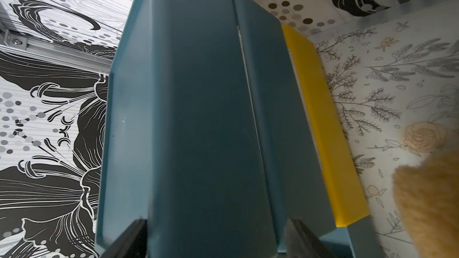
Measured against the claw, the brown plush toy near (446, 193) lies right.
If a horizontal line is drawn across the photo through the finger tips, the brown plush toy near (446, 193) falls above it.
